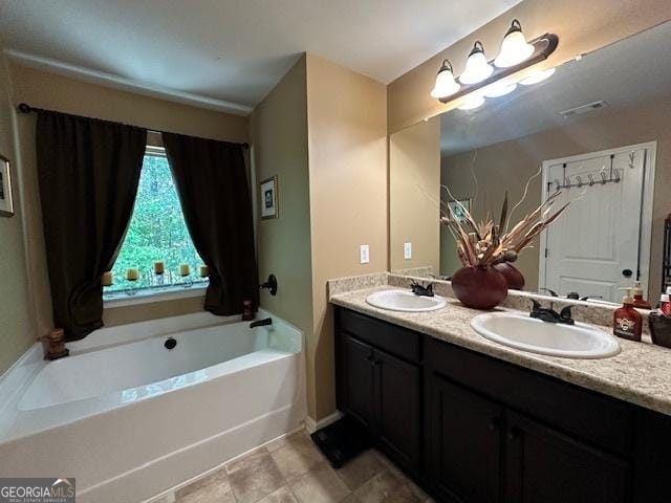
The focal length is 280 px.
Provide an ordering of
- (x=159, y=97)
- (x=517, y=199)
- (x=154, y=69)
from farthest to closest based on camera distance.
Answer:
1. (x=159, y=97)
2. (x=154, y=69)
3. (x=517, y=199)

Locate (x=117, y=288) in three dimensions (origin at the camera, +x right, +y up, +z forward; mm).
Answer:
(-1670, -286, 2119)

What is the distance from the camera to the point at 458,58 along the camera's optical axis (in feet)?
5.12

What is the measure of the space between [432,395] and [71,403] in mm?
1687

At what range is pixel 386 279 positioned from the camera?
2064 millimetres

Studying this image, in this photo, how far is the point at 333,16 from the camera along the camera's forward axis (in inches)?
53.8

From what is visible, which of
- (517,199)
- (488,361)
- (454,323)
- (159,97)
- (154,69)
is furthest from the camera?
(159,97)

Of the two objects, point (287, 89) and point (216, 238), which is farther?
point (216, 238)

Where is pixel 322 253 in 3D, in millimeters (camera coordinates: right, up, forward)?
(-83, -10, 1747)

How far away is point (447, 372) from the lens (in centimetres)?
117

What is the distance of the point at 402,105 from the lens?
6.24 feet

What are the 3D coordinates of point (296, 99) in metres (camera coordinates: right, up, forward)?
(-0.25, 0.98, 1.77)

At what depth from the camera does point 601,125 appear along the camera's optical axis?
121 centimetres

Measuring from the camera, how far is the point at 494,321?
131cm

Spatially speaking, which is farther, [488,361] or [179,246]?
[179,246]

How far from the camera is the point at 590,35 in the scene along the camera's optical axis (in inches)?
44.4

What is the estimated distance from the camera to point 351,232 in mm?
1874

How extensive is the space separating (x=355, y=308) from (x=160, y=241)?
173 cm

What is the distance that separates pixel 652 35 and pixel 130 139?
2.83m

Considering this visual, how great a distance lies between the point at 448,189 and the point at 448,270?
21.2 inches

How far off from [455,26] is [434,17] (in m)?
0.14

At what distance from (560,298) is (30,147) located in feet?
10.3

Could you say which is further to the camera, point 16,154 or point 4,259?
point 16,154
